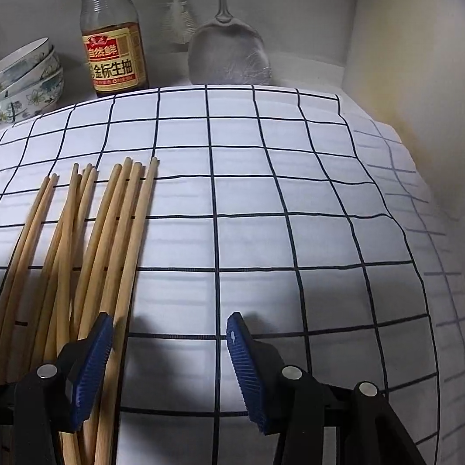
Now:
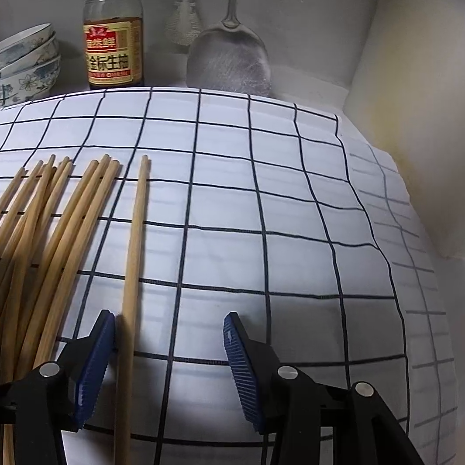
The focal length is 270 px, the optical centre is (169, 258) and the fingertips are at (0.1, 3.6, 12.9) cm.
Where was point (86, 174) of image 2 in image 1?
[112, 178]
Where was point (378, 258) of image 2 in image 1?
[393, 226]
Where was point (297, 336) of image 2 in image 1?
[327, 305]
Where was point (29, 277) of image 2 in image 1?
[73, 279]
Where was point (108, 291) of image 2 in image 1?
[153, 283]
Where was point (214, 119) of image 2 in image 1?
[223, 112]
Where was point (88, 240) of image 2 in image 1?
[126, 238]
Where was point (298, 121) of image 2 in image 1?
[302, 105]
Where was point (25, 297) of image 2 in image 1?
[72, 298]
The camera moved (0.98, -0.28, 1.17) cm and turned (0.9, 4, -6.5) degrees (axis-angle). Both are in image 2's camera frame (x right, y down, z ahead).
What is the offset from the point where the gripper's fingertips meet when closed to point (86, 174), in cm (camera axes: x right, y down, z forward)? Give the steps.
Same point in image 1: (112, 178)
Lens distortion: too large to triangulate
Depth ≈ 18.2 cm
Right of the camera ≈ -6.0 cm
Down from the camera ≈ -6.1 cm
From the fingertips = (right, down, depth) − fingertips = (-6.0, -6.1, 18.2) − (0.1, 3.6, 12.9) = (-6.1, -9.7, 5.3) cm
Between the fingers? no
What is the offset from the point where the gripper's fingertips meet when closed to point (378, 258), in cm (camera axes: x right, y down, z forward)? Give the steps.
Same point in image 1: (393, 226)
Lens distortion: too large to triangulate
Depth ≈ 14.4 cm
Right of the camera ≈ 14.3 cm
Down from the camera ≈ 0.0 cm
From the fingertips = (right, down, depth) − fingertips = (14.3, 0.0, 14.4) − (0.1, 3.6, 12.9) = (14.2, -3.6, 1.5) cm
Between the fingers? no
